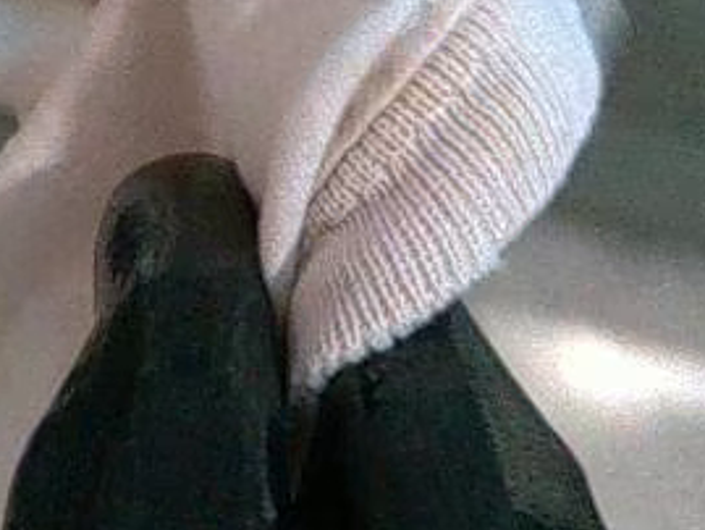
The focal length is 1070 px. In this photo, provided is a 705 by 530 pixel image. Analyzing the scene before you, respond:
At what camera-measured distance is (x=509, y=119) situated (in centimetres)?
7.0

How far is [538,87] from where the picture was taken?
0.070 m

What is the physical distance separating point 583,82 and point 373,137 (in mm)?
15

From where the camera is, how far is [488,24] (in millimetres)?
70

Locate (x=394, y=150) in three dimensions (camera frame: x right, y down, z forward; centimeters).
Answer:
(0.3, -0.8, 7.1)

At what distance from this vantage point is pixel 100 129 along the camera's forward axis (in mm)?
112

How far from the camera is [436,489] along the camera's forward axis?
0.062 metres

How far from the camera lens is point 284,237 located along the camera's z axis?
71 millimetres

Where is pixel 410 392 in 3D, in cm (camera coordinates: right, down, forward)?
(0.3, 0.7, 6.4)

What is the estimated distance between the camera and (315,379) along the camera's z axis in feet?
0.224

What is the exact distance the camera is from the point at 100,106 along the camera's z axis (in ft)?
0.366

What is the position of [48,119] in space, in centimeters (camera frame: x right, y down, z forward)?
(-3.4, -1.6, 11.3)

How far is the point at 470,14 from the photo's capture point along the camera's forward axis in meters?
0.070
